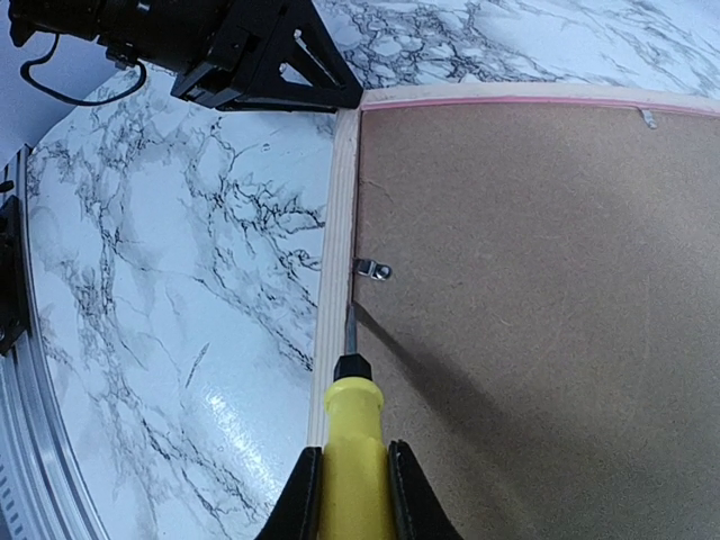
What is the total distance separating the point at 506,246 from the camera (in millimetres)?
178

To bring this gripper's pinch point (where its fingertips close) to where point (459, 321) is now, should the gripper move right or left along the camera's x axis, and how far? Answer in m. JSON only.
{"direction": "right", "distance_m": 0.048}

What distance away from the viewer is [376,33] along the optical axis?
0.290 metres

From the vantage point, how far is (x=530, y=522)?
0.126 meters

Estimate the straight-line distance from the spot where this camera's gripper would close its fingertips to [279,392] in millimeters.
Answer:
98

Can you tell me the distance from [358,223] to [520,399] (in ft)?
0.386

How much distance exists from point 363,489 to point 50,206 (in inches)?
15.65

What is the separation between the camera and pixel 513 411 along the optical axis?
0.486 ft

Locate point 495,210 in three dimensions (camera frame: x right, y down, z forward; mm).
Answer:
(74, -29, 187)

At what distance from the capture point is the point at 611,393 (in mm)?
139

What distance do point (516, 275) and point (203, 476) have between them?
18.8cm

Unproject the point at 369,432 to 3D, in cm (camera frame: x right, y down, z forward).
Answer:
(0.5, 4.1, 9.1)

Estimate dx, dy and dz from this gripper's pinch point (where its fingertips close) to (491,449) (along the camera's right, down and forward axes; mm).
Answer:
(58, 25, 50)

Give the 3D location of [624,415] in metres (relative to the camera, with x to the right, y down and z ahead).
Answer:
(0.122, 0.066, 0.134)

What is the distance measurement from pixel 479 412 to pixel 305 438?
8.2 centimetres

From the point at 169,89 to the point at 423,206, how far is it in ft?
0.955

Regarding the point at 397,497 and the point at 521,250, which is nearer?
the point at 397,497

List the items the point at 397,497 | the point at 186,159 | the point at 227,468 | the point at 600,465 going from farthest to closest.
the point at 186,159 → the point at 227,468 → the point at 600,465 → the point at 397,497

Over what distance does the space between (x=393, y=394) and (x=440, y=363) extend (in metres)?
0.025

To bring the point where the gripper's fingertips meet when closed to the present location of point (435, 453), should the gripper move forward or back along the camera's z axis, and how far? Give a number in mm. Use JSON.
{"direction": "forward", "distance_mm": 55}

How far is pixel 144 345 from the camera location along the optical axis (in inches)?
8.39

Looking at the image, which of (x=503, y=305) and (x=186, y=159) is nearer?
(x=503, y=305)

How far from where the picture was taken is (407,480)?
0.231 ft

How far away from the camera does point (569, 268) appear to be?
0.546ft

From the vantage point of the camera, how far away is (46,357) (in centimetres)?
22.9

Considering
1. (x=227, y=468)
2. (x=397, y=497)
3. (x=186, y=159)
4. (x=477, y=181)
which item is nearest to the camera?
(x=397, y=497)

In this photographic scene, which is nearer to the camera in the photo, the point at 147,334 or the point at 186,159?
the point at 147,334
